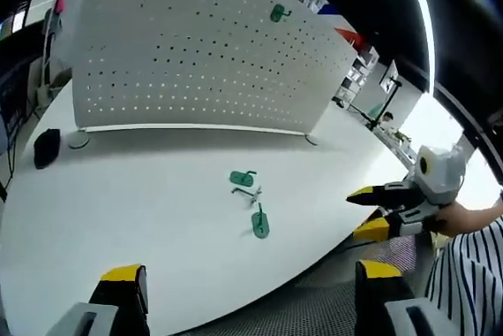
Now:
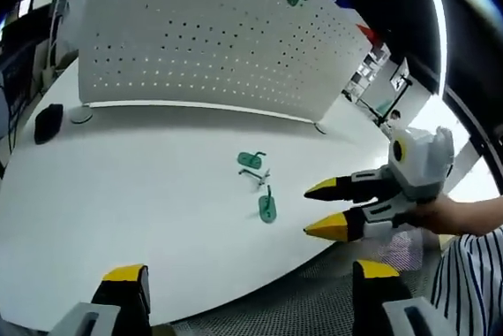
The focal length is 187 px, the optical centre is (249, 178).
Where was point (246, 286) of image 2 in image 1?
[243, 299]
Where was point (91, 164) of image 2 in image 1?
[90, 189]
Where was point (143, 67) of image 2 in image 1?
[135, 92]
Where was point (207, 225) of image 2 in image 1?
[203, 243]
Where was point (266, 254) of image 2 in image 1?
[261, 268]
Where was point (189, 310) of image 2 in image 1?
[190, 323]
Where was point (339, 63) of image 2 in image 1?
[325, 74]
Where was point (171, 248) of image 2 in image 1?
[170, 266]
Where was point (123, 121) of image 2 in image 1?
[118, 145]
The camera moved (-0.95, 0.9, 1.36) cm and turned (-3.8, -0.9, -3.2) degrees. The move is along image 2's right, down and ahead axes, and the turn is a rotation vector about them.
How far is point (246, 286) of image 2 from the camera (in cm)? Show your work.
In image 1: (243, 299)
Lens distortion: too large to triangulate
Estimated depth ~ 19.7 cm
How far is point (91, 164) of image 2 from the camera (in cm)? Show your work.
In image 1: (90, 189)
Lens distortion: too large to triangulate
Estimated depth ~ 20.0 cm
